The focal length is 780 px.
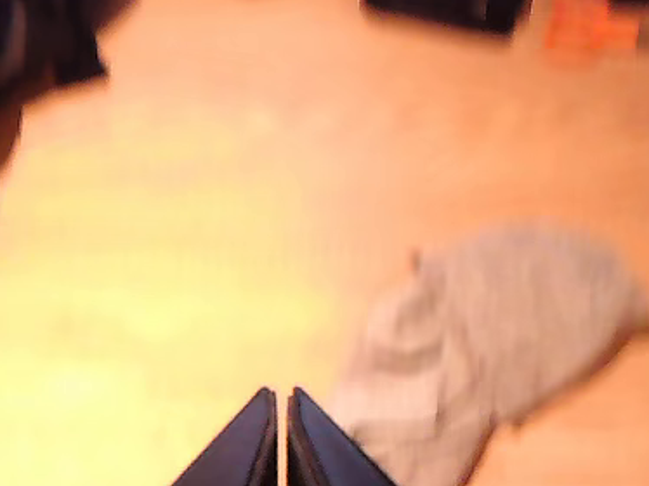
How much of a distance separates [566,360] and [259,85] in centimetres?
23.1

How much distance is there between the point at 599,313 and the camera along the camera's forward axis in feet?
1.02

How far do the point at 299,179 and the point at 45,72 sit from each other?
6.90 inches

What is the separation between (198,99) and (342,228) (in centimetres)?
12.2

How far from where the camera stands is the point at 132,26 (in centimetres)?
47.9

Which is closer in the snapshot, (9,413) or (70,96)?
(9,413)

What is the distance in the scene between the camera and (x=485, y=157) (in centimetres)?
40.9

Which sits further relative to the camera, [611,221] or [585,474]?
[611,221]

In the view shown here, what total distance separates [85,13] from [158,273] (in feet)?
0.62

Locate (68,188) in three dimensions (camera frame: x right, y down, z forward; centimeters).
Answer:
(-13.5, -2.9, 40.8)

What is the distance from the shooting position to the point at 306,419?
117 millimetres

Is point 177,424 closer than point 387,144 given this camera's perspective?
Yes

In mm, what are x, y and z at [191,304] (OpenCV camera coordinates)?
(-62, 29, 365)

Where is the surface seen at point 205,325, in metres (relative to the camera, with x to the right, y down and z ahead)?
(-0.055, 0.038, 0.358)

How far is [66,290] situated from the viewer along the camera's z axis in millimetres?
371

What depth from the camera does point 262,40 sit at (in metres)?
0.47

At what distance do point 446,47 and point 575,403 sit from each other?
219mm

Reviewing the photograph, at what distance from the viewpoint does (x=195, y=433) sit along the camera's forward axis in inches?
12.93

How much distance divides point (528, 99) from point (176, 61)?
20.1 centimetres

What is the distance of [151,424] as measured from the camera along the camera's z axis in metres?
0.33

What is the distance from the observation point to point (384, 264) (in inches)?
14.74
